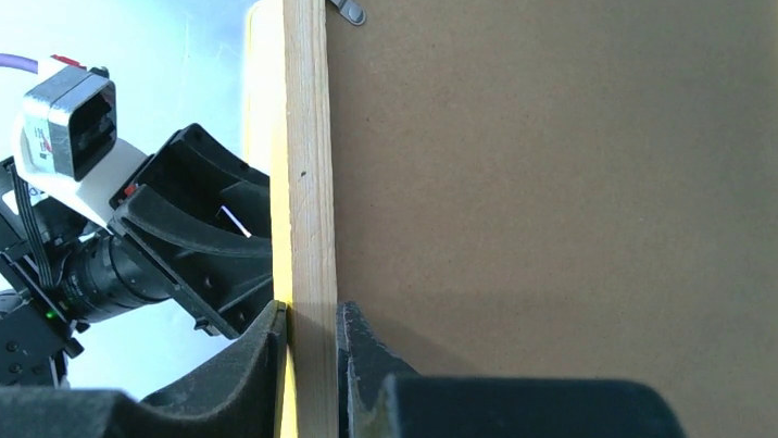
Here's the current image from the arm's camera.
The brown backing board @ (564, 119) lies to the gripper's right.
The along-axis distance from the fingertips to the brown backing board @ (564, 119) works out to 8.5 centimeters.
